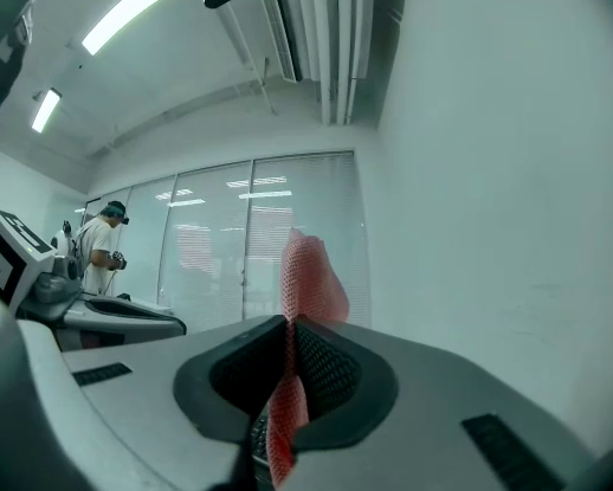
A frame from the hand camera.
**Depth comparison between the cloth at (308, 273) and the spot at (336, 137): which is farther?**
the spot at (336, 137)

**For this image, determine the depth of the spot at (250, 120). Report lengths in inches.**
roughly 73.8 in

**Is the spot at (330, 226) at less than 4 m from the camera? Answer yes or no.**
yes

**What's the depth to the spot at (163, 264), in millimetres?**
roughly 1695 mm

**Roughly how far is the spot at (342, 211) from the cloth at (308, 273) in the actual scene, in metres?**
roughly 1.536 m

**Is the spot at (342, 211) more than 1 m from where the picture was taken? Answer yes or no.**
yes

